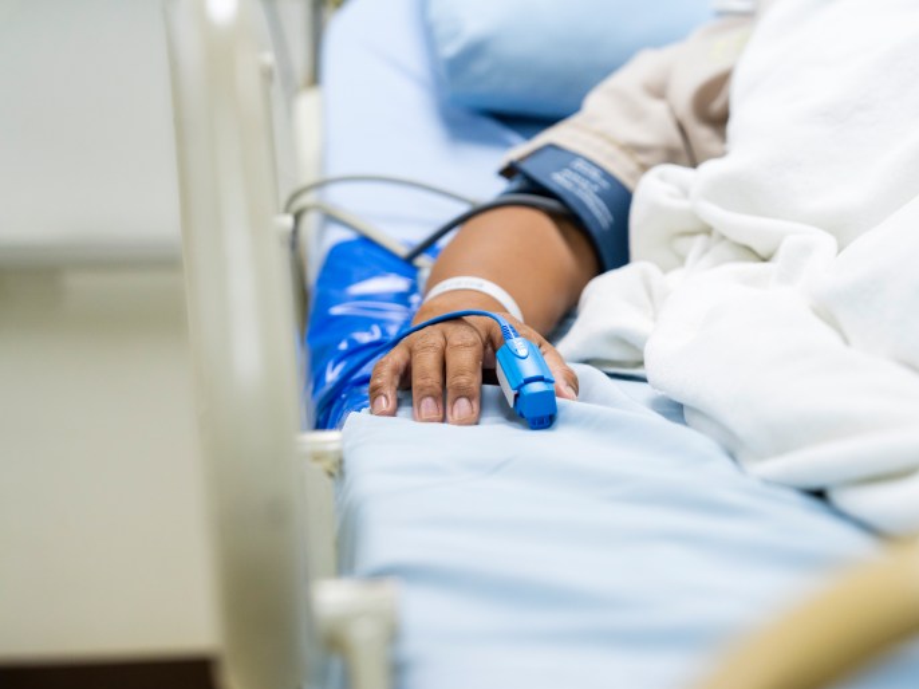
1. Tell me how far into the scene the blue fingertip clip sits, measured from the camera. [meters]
The depth is 1.22 meters.
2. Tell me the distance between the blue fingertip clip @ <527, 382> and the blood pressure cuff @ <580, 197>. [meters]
My estimate is 0.34 meters.
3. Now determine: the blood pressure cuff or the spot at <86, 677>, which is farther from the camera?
The spot at <86, 677>.
